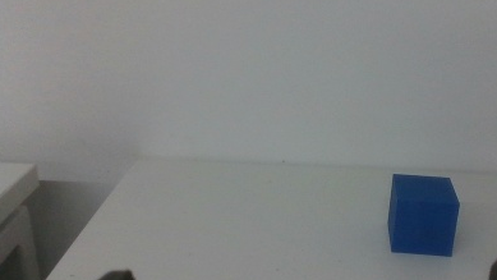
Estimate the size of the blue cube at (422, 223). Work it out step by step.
Physical span ~ 7.0 cm
Opposite edges: (420, 254), (426, 176)
Span in pixels = sqrt((426 - 420)**2 + (254 - 176)**2) = 78 px
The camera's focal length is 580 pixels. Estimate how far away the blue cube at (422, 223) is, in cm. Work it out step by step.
Distance = focal length * physical span / span in pixels = 580 * 7.0 / 78 = 52.1 cm
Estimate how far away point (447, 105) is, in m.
0.629
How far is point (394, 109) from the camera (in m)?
0.634
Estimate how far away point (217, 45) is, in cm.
61.5
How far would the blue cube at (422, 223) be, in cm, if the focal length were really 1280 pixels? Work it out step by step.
Distance = focal length * physical span / span in pixels = 1280 * 7.0 / 78 = 114.9 cm
